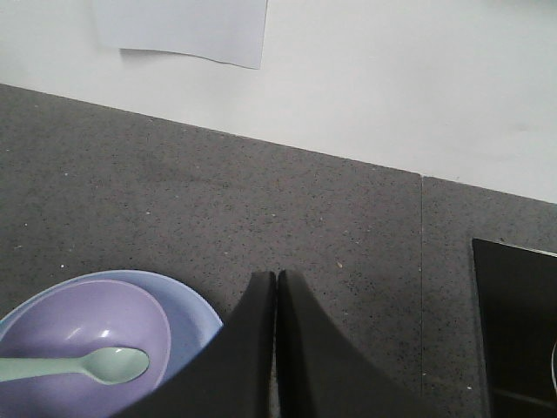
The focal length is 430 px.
The range from the camera to pixel (143, 70) is 0.607 meters.
Of pixel (261, 346) and pixel (486, 333), the one nearer the lens is pixel (261, 346).
Along the camera's viewing axis, pixel (158, 297) is 0.410 meters out.
Between pixel (365, 153) and pixel (46, 370), the greater distance from the camera belongs to pixel (365, 153).
In camera coordinates, pixel (452, 338) has a depth of 0.430 meters.
Pixel (365, 153) and pixel (46, 370) sit about 0.443 meters from each other.
In the real scene, pixel (158, 297) and pixel (486, 333) are separated by 0.319 meters, point to point.
